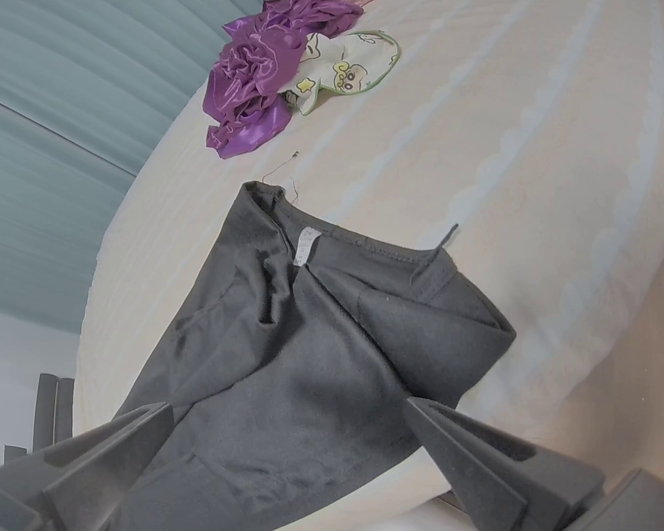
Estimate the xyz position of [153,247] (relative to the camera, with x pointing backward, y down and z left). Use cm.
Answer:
(-40.2, -3.9, 33.4)

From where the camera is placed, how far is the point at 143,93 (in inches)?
39.32

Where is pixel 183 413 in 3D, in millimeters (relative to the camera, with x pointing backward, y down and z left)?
(-178, 134, 128)

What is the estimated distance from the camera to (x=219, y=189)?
32.4 centimetres

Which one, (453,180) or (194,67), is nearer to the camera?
(453,180)

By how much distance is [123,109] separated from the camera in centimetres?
98.0

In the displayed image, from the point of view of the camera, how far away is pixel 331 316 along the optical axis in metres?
0.142

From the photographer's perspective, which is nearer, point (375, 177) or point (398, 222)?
point (398, 222)

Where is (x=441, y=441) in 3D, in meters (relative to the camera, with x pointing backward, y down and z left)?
(-0.066, 0.052, -0.036)

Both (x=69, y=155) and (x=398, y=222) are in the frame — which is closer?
(x=398, y=222)

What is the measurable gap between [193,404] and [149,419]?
0.144 meters

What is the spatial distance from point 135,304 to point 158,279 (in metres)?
0.097

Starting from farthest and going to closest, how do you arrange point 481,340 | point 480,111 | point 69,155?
point 69,155, point 480,111, point 481,340

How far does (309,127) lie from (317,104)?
3.9 centimetres

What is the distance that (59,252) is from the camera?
3.669 feet

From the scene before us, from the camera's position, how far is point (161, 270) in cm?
34.0

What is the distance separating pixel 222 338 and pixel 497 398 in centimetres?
18.3

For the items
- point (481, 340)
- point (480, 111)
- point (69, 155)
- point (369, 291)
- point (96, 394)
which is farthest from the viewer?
point (69, 155)

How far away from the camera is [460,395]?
102 mm

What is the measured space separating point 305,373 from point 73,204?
1898 mm

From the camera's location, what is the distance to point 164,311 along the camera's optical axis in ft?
0.937

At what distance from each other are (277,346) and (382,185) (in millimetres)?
132

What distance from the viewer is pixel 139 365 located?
27.8cm
